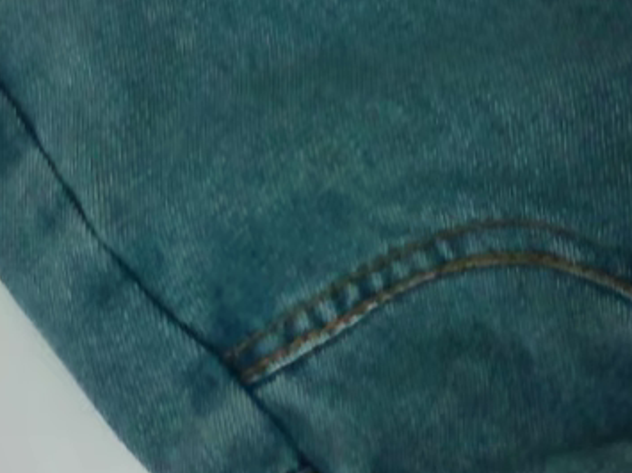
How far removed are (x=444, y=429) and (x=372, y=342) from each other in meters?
0.029

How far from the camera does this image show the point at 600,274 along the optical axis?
278 millimetres

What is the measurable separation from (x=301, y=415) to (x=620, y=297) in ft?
0.289

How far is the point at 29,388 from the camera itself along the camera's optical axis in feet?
0.971

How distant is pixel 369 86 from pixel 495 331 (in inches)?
2.85

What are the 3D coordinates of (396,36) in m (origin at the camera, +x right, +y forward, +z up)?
(0.021, 0.284, 0.053)

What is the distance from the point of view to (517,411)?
0.280 metres

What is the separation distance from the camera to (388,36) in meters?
0.284

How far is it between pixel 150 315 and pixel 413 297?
2.76 inches

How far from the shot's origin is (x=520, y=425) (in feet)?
0.919

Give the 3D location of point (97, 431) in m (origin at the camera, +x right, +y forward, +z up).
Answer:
(-0.060, 0.299, -0.053)

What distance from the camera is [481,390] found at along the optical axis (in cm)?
28.1

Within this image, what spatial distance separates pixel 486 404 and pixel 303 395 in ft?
0.157

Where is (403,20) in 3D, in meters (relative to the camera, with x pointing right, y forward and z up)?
(0.023, 0.283, 0.057)

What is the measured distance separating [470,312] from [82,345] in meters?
0.103

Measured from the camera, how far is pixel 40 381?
0.971 ft

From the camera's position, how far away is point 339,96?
284 mm

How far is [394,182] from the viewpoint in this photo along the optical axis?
28.2cm
